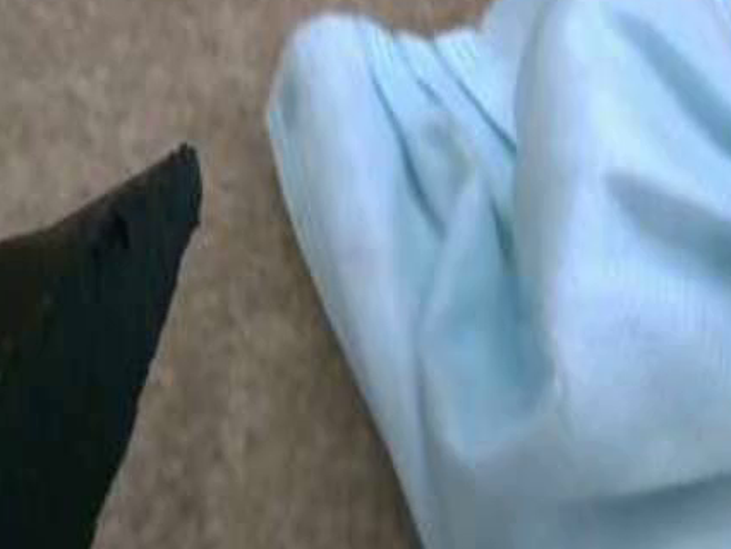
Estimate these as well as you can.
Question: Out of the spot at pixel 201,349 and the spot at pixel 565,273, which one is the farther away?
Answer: the spot at pixel 201,349

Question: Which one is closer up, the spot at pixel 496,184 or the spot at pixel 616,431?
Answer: the spot at pixel 616,431

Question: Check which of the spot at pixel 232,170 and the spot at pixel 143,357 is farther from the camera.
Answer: the spot at pixel 232,170

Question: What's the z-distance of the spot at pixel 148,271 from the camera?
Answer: ~4 inches

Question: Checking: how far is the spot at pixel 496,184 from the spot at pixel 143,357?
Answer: ~2 inches

